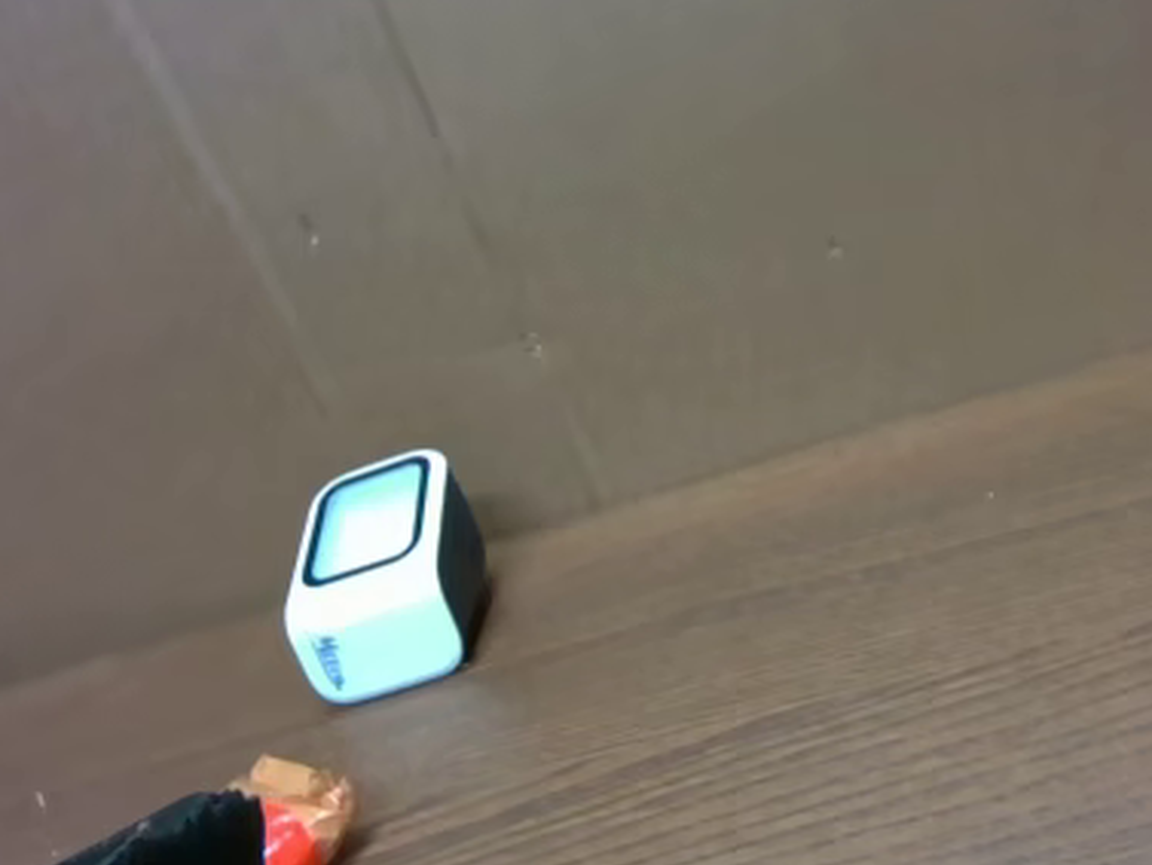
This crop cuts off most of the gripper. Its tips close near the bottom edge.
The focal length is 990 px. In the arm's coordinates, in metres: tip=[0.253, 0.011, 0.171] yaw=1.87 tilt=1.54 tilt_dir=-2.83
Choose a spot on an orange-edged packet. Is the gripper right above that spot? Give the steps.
Orange-edged packet: at (304, 796)
Where the gripper would land: below the image
Offset right in the image: about -0.257 m
Offset up in the image: about 0.260 m
Image right, in the arm's axes = (cos(yaw), sin(yaw)) = (cos(1.87), sin(1.87)) = (-0.295, 0.956)
Image up, in the arm's axes = (-sin(yaw), cos(yaw)) = (-0.956, -0.295)
Move = offset right * image right + offset up * image up = -0.257 * (-0.295, 0.956) + 0.260 * (-0.956, -0.295) = (-0.173, -0.322) m
New position = tip + move = (0.253, 0.011) + (-0.173, -0.322) = (0.080, -0.311) m
Length of the move = sqrt((-0.173)^2 + (-0.322)^2) = 0.366 m
Lined up (within 0.02 m)? 0.366 >= 0.02, so no
